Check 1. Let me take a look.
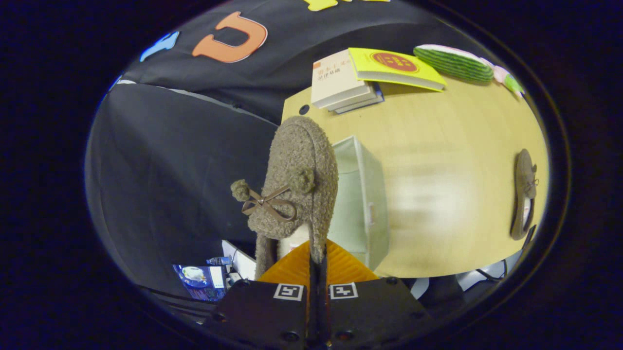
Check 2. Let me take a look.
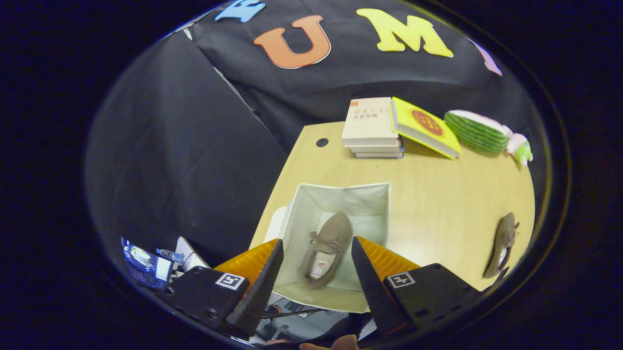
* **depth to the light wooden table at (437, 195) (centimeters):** 35.4
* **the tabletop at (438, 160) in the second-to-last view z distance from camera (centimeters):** 29.4
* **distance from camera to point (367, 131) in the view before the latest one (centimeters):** 43.0
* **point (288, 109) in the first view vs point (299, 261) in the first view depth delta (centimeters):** 58.1
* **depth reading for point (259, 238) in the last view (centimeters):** 49.4
